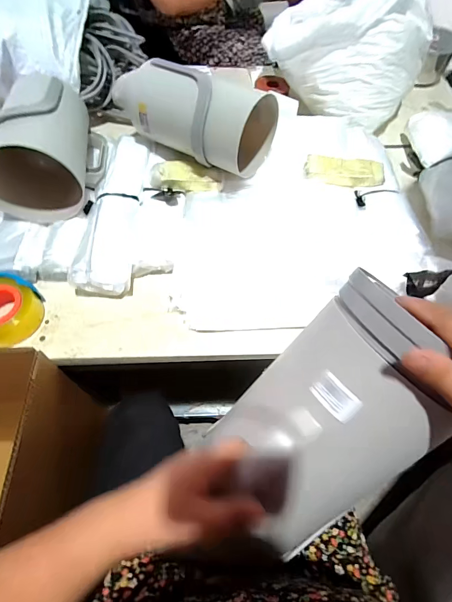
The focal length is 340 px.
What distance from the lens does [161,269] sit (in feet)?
2.03

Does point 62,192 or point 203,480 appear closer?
point 203,480

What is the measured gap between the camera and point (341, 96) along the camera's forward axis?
80.5cm

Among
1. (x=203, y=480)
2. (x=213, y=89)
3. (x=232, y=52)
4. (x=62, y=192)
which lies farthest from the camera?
(x=232, y=52)

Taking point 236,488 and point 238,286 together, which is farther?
point 238,286

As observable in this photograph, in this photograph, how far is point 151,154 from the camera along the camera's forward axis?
73.9 centimetres

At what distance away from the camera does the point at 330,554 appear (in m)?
0.41

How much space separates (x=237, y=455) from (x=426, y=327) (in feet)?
0.59

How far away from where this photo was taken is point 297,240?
0.65 m

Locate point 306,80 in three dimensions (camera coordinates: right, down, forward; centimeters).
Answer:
(19.9, -55.0, 83.5)

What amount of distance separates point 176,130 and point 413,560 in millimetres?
970

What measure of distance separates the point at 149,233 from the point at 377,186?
1.625 ft

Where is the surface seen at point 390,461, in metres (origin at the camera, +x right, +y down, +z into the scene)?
(0.140, 0.136, 0.285)

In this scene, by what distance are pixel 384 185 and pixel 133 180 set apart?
0.54 m

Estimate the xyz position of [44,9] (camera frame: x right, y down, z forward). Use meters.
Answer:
(-0.399, -0.639, 0.735)

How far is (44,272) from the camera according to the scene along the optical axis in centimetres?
60.1

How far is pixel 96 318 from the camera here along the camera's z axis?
1.938 feet

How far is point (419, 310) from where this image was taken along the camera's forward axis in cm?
24.5

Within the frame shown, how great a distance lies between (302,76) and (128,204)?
563 mm

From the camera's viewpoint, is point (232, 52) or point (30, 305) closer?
point (30, 305)

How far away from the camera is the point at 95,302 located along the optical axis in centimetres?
60.4

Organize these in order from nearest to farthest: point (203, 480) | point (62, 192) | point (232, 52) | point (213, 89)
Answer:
1. point (203, 480)
2. point (213, 89)
3. point (62, 192)
4. point (232, 52)

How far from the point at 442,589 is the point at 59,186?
3.422 feet
